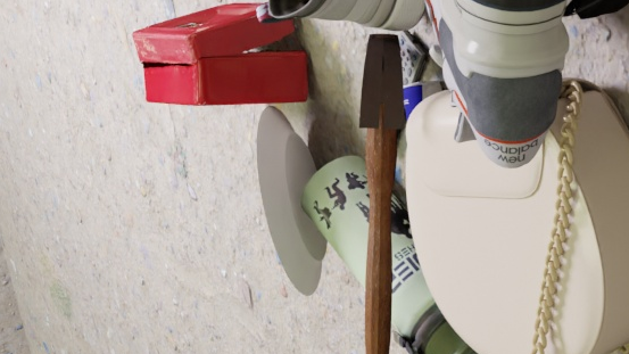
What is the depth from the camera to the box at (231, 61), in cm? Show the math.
Edges: (138, 57), (305, 53)
Actual span across the view ≈ 17.0 cm
Span in pixels = √((305 - 138)² + (57 - 53)²) = 167 px
Focal length ≈ 1040 px
Depth = focal length · actual span / span in pixels = 1040 · 17.0 / 167 = 105.9 cm
